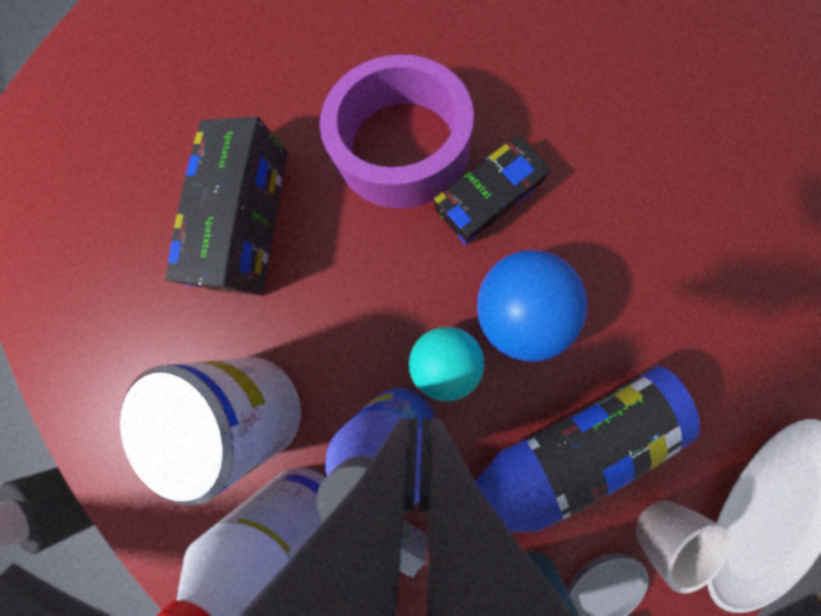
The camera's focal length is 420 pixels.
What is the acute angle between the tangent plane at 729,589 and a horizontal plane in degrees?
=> 24
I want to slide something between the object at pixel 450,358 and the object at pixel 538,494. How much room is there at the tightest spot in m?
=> 0.043
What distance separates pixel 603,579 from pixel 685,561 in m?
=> 0.067
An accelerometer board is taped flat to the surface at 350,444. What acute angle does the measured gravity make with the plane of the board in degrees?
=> 21
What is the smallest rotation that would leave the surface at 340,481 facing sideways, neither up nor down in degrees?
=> 90
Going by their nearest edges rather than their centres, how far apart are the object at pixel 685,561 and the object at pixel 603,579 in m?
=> 0.010
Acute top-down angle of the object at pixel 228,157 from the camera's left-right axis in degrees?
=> 84
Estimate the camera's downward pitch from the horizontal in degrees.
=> 84
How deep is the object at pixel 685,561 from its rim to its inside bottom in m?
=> 0.061
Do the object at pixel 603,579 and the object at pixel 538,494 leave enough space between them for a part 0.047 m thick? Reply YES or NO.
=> YES
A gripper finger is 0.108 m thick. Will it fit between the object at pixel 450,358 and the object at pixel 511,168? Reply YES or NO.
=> NO
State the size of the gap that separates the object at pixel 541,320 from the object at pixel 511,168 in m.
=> 0.025
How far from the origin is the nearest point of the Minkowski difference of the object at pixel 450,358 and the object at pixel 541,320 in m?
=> 0.007
